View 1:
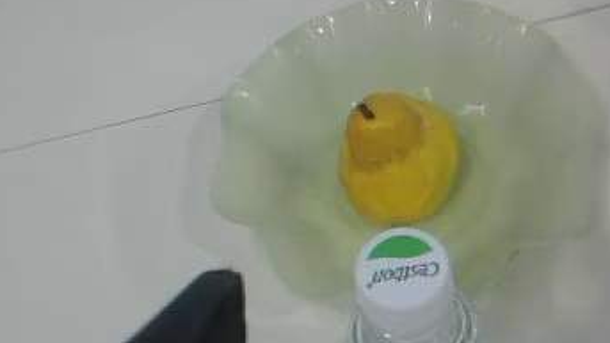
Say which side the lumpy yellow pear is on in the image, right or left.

right

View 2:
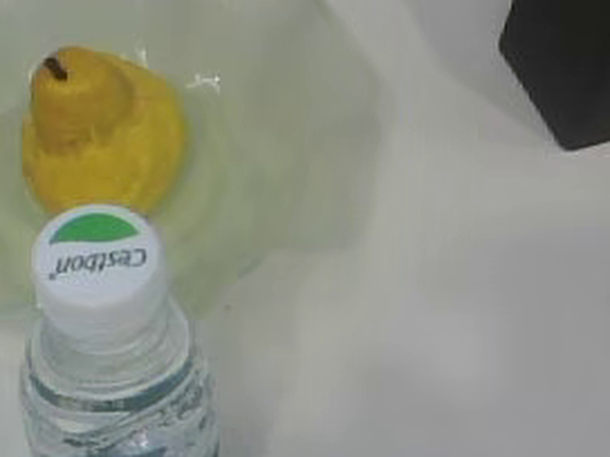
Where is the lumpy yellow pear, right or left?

left

